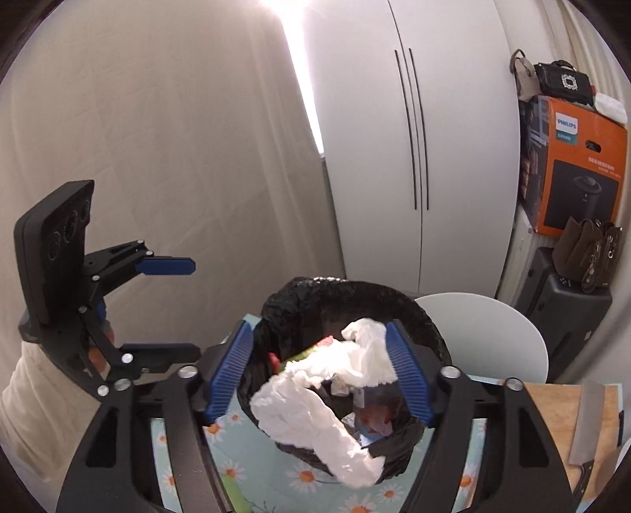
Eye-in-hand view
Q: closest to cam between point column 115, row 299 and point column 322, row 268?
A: Point column 115, row 299.
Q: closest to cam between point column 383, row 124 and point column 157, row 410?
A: Point column 157, row 410.
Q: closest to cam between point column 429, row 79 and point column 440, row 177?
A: Point column 429, row 79.
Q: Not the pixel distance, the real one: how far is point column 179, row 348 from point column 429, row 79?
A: About 117.5 centimetres.
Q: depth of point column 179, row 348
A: About 12.8 centimetres.
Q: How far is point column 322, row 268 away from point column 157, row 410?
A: About 131.6 centimetres.
